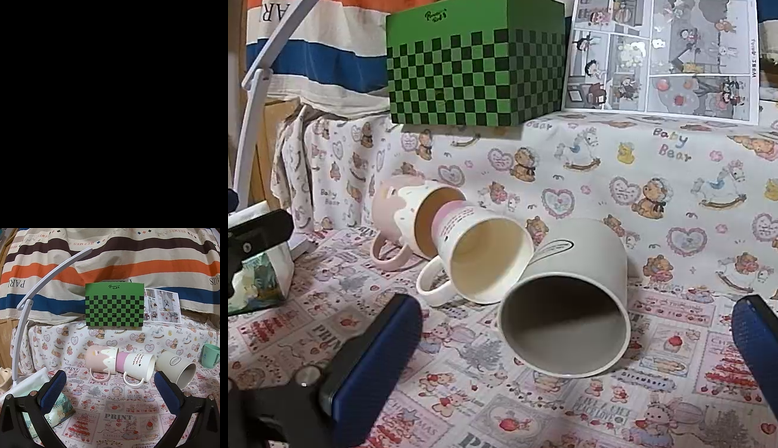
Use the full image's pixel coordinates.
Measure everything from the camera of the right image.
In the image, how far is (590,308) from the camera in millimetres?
295

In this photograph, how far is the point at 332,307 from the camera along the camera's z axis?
0.32m

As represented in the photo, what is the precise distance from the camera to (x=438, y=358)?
0.845ft

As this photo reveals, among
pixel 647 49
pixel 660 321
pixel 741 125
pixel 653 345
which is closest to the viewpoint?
pixel 653 345

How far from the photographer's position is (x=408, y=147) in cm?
43.4

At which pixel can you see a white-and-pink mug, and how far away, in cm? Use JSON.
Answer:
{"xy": [479, 254], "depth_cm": 36.2}

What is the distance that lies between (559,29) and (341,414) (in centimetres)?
41.9

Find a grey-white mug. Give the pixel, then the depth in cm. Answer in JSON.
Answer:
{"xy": [570, 296], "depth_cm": 31.2}

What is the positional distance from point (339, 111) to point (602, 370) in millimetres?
495

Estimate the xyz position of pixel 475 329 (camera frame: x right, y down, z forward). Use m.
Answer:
(-0.024, 0.085, 0.289)

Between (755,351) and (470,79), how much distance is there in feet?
1.07

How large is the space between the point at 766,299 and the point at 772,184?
0.11 meters

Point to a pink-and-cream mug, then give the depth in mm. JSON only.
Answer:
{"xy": [399, 215], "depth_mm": 375}

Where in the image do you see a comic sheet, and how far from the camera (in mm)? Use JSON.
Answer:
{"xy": [665, 56], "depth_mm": 345}

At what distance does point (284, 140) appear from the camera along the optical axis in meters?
0.62

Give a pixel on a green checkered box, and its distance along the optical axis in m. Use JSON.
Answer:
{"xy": [473, 68], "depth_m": 0.329}

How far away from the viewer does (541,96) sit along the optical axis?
370 millimetres

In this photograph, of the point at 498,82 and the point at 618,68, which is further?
the point at 618,68

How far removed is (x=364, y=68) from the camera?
48.7 centimetres

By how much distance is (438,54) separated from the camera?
0.34 metres

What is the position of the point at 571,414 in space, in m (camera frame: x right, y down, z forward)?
(0.036, 0.118, 0.201)

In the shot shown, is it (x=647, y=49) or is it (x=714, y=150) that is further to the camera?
(x=647, y=49)
